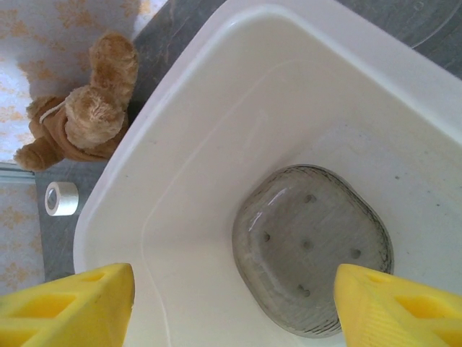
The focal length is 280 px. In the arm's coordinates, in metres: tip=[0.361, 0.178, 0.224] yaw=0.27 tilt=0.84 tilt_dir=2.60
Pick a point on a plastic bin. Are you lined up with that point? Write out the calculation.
Plastic bin: at (216, 108)
Going straight down, the gripper lands at: (367, 232)
Offset right in the image ≈ -0.058 m
Offset up in the image ≈ 0.087 m
Image right, in the arm's axes = (cos(yaw), sin(yaw)) = (cos(0.27), sin(0.27)) = (0.964, 0.267)
Image up, in the arm's axes = (-sin(yaw), cos(yaw)) = (-0.267, 0.964)
Move = offset right * image right + offset up * image up = -0.058 * (0.964, 0.267) + 0.087 * (-0.267, 0.964) = (-0.079, 0.068) m
New position = tip + move = (0.361, 0.178) + (-0.079, 0.068) = (0.282, 0.246) m
Length of the move = sqrt((-0.079)^2 + 0.068^2) = 0.104 m
Lined up (within 0.02 m)? 0.104 >= 0.02, so no
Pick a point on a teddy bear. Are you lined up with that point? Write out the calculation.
Teddy bear: at (86, 116)
Going straight down, the gripper lands at: (367, 232)
Offset right in the image ≈ -0.281 m
Offset up in the image ≈ 0.130 m
Image right, in the arm's axes = (cos(yaw), sin(yaw)) = (cos(0.27), sin(0.27)) = (0.964, 0.267)
Image up, in the arm's axes = (-sin(yaw), cos(yaw)) = (-0.267, 0.964)
Move = offset right * image right + offset up * image up = -0.281 * (0.964, 0.267) + 0.130 * (-0.267, 0.964) = (-0.306, 0.050) m
New position = tip + move = (0.361, 0.178) + (-0.306, 0.050) = (0.055, 0.228) m
Length of the move = sqrt((-0.306)^2 + 0.050^2) = 0.310 m
Lined up (within 0.02 m)? 0.310 >= 0.02, so no
